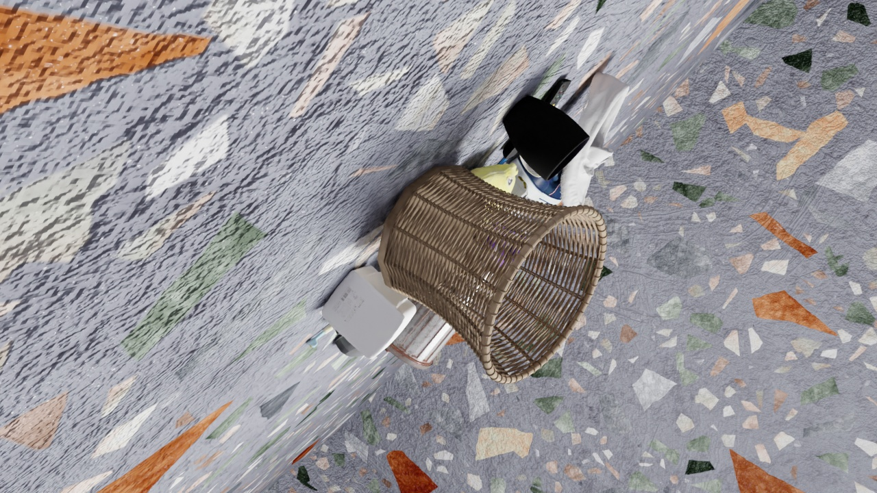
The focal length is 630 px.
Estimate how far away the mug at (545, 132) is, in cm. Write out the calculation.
Opposite edges: (514, 104), (570, 161)
Real span parallel to the image plane ≈ 11.1 cm
Span in pixels = sqrt((570 - 514)^2 + (161 - 104)^2) = 80 px
Depth = focal length * real span / span in pixels = 630 * 11.1 / 80 = 87.4 cm
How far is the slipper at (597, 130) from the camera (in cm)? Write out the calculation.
Opposite edges: (613, 76), (574, 205)
Real span parallel to the image plane ≈ 24.3 cm
Span in pixels = sqrt((613 - 574)^2 + (205 - 76)^2) = 135 px
Depth = focal length * real span / span in pixels = 630 * 24.3 / 135 = 113.4 cm
